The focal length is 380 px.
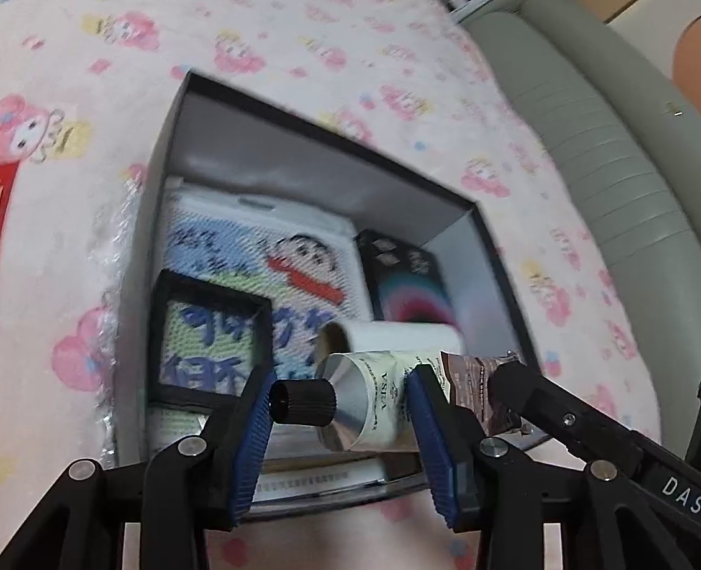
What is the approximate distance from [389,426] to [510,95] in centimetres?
106.3

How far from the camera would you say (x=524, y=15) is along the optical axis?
996 mm

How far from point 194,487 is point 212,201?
216 mm

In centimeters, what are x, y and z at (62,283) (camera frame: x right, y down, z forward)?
(-17.2, 0.0, 18.0)

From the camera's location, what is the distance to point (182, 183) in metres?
0.247

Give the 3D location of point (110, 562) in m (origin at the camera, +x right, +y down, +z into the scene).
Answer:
(-0.047, 0.056, 0.049)

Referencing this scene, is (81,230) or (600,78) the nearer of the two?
(81,230)

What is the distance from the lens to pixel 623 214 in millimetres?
645

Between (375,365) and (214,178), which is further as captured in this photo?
(214,178)

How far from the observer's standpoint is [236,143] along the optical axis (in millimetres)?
249

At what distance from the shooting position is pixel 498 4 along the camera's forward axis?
1.027m

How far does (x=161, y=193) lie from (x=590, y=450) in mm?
199

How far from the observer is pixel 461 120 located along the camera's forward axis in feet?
2.061

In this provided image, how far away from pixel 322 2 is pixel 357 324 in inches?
33.11

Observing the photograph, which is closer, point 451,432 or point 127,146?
point 451,432

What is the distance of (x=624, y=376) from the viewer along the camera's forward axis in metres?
0.450

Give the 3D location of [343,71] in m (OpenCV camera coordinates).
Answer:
(-0.009, -0.344, 0.549)

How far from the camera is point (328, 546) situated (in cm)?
21.0

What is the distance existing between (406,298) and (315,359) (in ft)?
0.387

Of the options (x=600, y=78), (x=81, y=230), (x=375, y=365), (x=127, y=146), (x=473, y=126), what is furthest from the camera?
(x=600, y=78)

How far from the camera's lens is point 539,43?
0.918 metres

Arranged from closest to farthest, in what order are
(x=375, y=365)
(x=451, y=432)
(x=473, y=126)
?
(x=451, y=432)
(x=375, y=365)
(x=473, y=126)

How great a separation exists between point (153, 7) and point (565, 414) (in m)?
0.564
